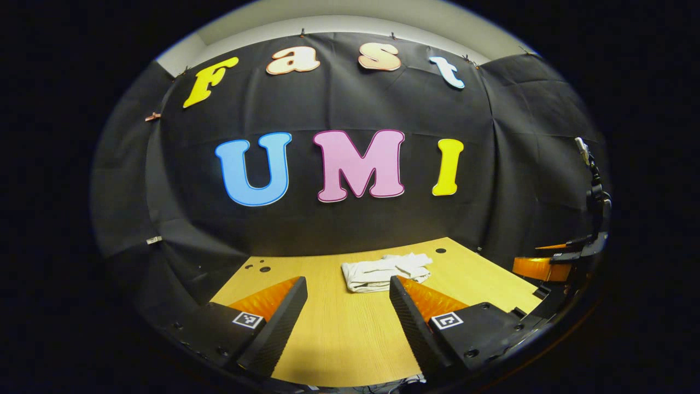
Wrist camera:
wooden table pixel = 339,328
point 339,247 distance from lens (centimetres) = 79.8
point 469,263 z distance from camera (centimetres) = 63.0
